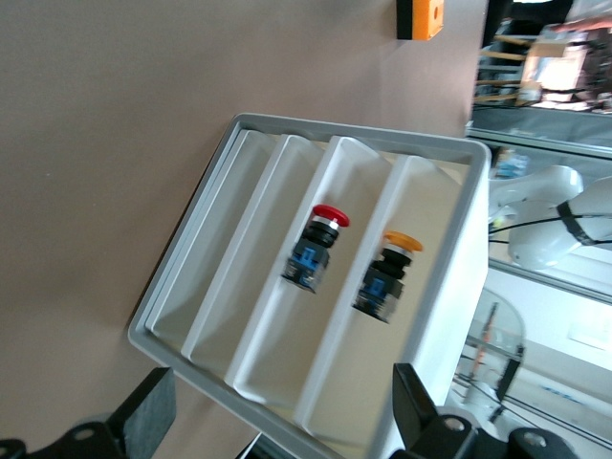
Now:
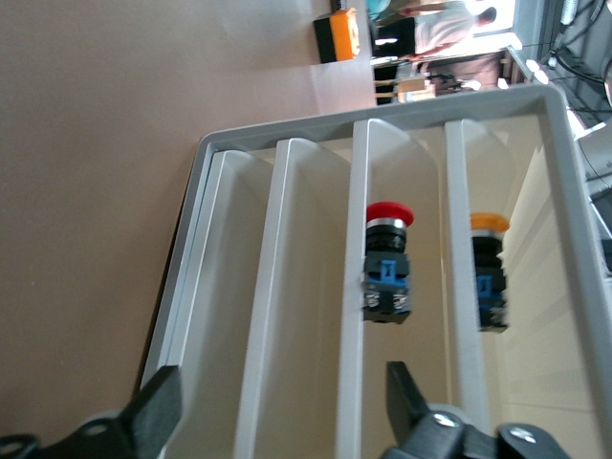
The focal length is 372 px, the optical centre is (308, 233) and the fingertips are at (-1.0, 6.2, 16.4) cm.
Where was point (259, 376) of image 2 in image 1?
[214, 297]
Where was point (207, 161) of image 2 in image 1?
[234, 135]
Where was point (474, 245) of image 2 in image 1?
[384, 256]
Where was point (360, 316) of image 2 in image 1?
[278, 280]
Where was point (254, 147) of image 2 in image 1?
[271, 132]
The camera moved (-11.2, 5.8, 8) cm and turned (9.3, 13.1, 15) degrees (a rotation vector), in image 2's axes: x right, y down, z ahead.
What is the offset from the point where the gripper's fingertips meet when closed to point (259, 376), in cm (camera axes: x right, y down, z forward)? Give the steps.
Match in image 1: (214, 297)
Lens distortion: small
Corrected for the turn = (214, 297) rotated by (-9.3, -13.1, -15) degrees = (142, 408)
Disparity in x = 142 - 259 = -117 px
Pixels from centre = 142 - 308 = -166 px
Depth = (focal length * move right - pixels from centre * move ahead) / disparity = (372 * (-11.2) - (-166) * 8) / (-117) = (-4166.4 - (-1328)) / (-117) = -2838.4 / (-117) = 24.3 cm
Right of the camera = (x - centre x) * depth / focal length = (259 - 308) * 24.3 / 372 = -3.2 cm
Down from the camera = (y - centre y) * depth / focal length = (376 - 233) * 24.3 / 372 = 9.3 cm
Offset = (right, down, depth) - fingertips = (-3.2, 9.3, 24.3) - (-1.0, 6.2, 16.4) = (-2.2, 3.1, 7.9) cm
Between the fingers? no
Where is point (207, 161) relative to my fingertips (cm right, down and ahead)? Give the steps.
Match in image 1: (234, 135)
Lens distortion: small
Corrected for the turn = (234, 135) rotated by (-9.3, -13.1, -15) degrees = (127, 227)
Disparity in x = 127 - 207 = -80 px
Pixels from centre = 127 - 308 = -181 px
Depth = (focal length * move right - pixels from centre * move ahead) / disparity = (372 * (-11.2) - (-181) * 8) / (-80) = (-4166.4 - (-1448)) / (-80) = -2718.4 / (-80) = 34.0 cm
Right of the camera = (x - centre x) * depth / focal length = (207 - 308) * 34.0 / 372 = -9.2 cm
Down from the camera = (y - centre y) * depth / focal length = (161 - 233) * 34.0 / 372 = -6.6 cm
Offset = (right, down, depth) - fingertips = (-9.2, -6.6, 34.0) - (-1.0, 6.2, 16.4) = (-8.2, -12.8, 17.6) cm
Between the fingers? no
